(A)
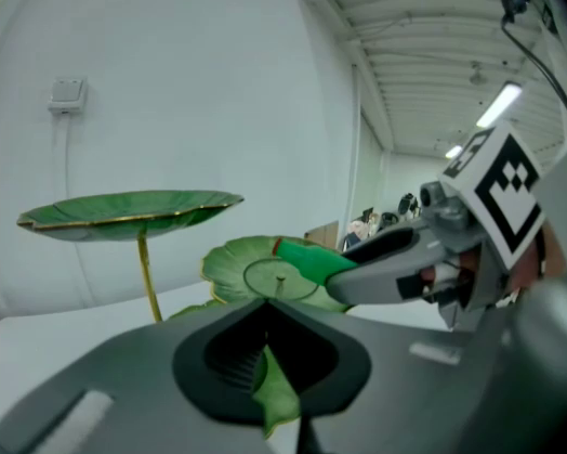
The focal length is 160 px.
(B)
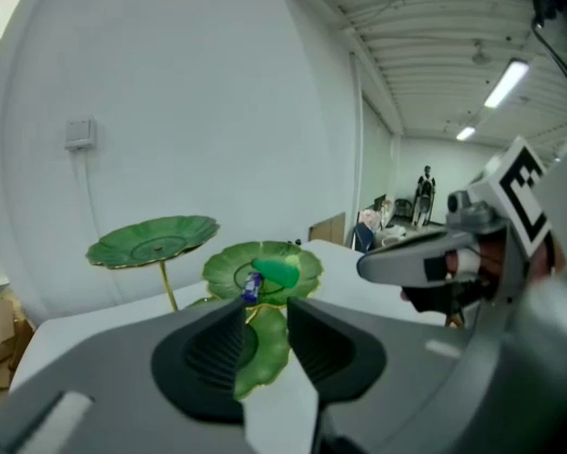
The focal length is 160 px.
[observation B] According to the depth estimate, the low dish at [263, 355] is 259 mm from the camera.
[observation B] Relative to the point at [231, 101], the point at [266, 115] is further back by 142 mm.
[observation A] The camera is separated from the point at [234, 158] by 527 mm.
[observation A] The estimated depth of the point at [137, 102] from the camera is 246 mm.
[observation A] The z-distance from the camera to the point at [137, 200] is 140 mm.
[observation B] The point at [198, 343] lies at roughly 55 mm from the camera.
